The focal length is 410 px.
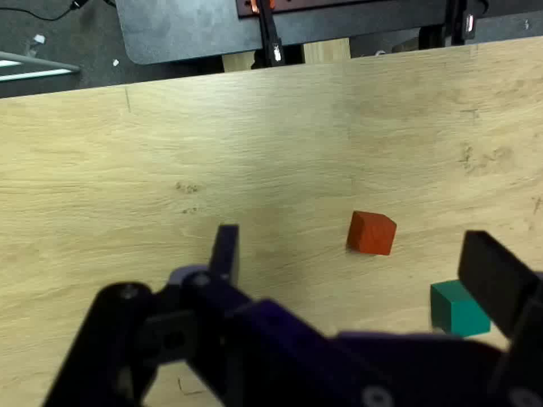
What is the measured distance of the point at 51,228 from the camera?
1.479 ft

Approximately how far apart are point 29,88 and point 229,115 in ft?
3.279

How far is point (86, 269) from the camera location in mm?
467

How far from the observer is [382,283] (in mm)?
529

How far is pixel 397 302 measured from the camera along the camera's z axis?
0.538 metres

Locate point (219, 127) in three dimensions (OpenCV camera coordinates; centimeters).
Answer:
(-5.6, -8.2, 44.9)

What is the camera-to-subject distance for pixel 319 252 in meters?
0.505

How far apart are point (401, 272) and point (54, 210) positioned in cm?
41.6

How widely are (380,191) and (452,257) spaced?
5.34 inches

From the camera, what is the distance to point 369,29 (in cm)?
52.5

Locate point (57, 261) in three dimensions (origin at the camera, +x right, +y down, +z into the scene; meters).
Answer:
(-0.239, 0.065, 0.460)

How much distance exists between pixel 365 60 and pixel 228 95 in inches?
6.04

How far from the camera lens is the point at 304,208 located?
48.8cm

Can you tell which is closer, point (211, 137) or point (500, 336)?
point (211, 137)

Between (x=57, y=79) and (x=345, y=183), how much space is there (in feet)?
3.407

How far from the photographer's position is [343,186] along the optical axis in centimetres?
48.9

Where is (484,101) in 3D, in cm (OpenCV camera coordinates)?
(24.6, -11.8, 48.7)

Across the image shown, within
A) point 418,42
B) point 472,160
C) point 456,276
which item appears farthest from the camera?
point 418,42

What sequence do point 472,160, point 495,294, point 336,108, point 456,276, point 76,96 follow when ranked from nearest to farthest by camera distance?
point 495,294 < point 76,96 < point 336,108 < point 472,160 < point 456,276

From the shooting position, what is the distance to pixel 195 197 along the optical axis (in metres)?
0.465

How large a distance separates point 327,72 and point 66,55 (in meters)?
1.001

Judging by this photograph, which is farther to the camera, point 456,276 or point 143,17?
point 456,276

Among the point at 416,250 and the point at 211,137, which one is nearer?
the point at 211,137
